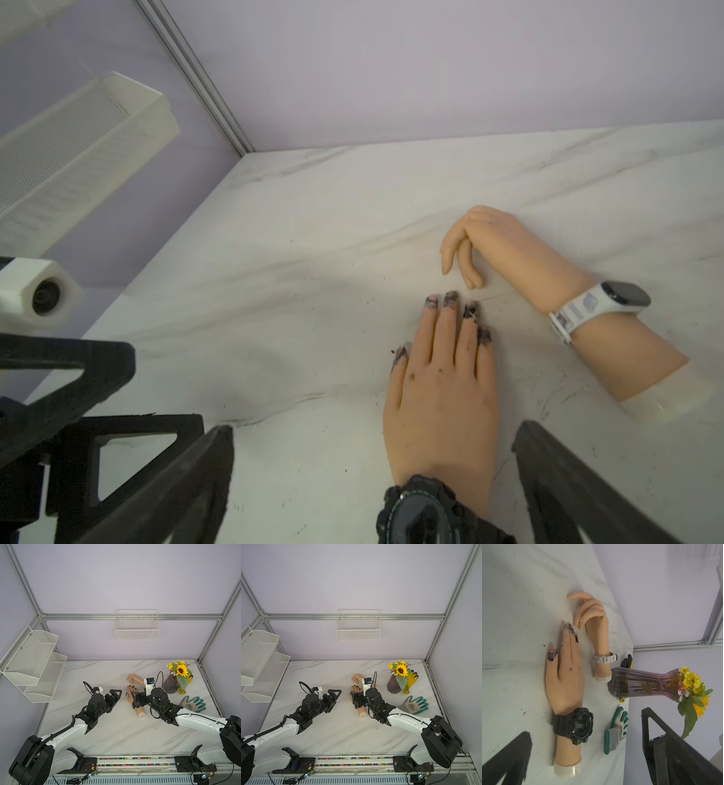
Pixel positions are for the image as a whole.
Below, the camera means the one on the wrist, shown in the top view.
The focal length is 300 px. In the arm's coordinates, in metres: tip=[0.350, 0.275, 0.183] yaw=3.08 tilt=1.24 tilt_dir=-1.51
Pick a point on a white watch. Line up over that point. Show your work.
White watch: at (599, 307)
Where the gripper would land: (433, 499)
Gap right in the image: about 0.118 m
Gap up in the image: about 0.086 m
Image right, in the arm's axes = (cos(yaw), sin(yaw)) = (cos(3.08), sin(3.08)) = (-0.998, 0.062)
Image up, in the arm's axes = (-sin(yaw), cos(yaw)) = (-0.062, -0.998)
Move = gap right * image right + gap up * image up = 0.118 * (-0.998, 0.062) + 0.086 * (-0.062, -0.998) = (-0.123, -0.079) m
Goal = tip + move = (0.350, 0.275) + (-0.123, -0.079) = (0.227, 0.196) m
Distance to move = sqrt((-0.123)^2 + (-0.079)^2) = 0.146 m
Lined up already (within 0.02 m)? 0.146 >= 0.02, so no
